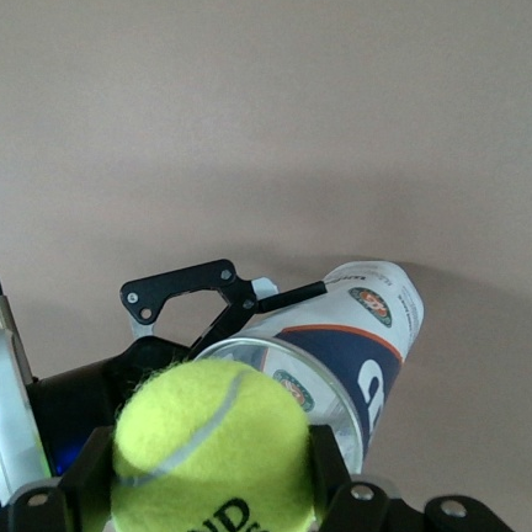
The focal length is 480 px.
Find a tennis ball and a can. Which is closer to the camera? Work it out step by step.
Tennis ball: pixel (212, 485), depth ≈ 11.8 cm
Can: pixel (335, 349), depth ≈ 19.2 cm
Depths: 11.8 < 19.2
Answer: tennis ball
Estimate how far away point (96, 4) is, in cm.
43.5
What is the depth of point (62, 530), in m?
0.098
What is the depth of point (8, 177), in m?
0.539
